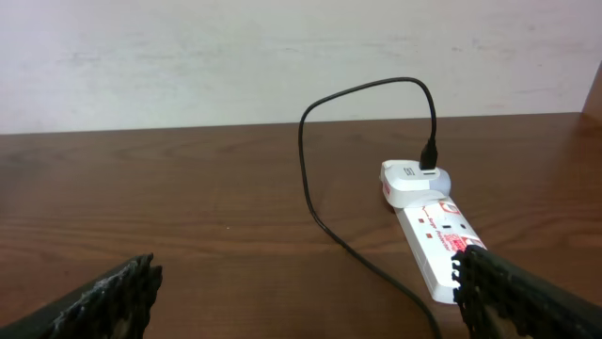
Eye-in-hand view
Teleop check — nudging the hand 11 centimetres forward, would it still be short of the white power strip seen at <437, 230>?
yes
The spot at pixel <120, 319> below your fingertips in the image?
Yes.
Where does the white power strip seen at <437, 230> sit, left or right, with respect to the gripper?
Right, no doubt.
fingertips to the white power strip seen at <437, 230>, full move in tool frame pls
Go 13.5 centimetres right, 10.7 centimetres down and 17.4 centimetres forward.
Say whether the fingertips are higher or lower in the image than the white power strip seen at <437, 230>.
In the image, the fingertips appear lower than the white power strip seen at <437, 230>.
